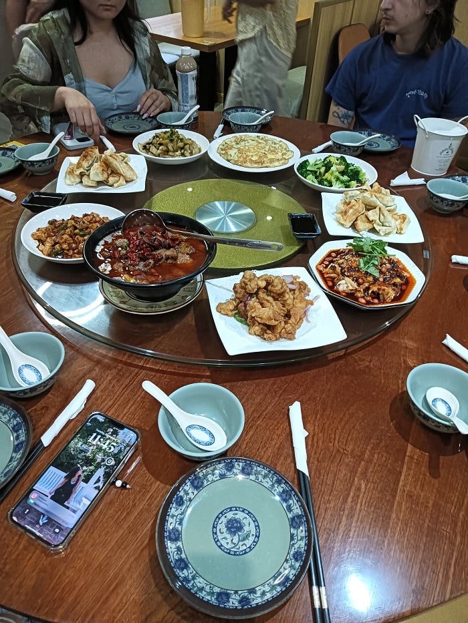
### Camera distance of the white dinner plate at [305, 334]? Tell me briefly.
About 80.0 centimeters from the camera.

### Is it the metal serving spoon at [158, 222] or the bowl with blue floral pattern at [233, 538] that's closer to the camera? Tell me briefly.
Going with the bowl with blue floral pattern.

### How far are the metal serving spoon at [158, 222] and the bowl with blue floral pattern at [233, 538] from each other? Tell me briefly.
51.9 centimeters

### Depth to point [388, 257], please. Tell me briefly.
Somewhere near 96.6 centimeters.

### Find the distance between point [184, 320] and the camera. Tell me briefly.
About 86.7 centimeters from the camera.

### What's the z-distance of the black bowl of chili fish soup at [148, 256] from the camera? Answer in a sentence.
It's roughly 86.5 centimeters from the lens.

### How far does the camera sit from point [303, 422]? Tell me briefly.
Estimated at 74.0 centimeters.

